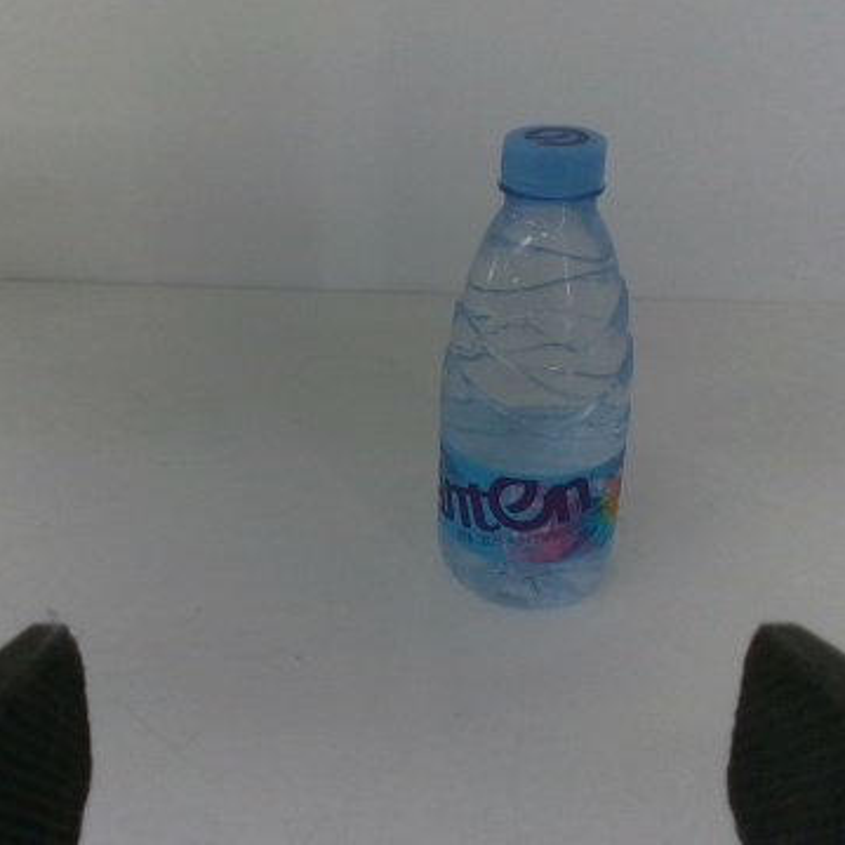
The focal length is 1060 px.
You're looking through the wrist camera. How would you move to aim straight at the blue cap at pixel (551, 151)?
right: 51 mm / up: 40 mm
What is the projected distance from the fingertips to the blue cap at pixel (551, 151) along the approach direction?
222 mm
Tell me if the tool tip is pointed at the bottle at pixel (535, 384) with no more than 30 mm of miss.
no
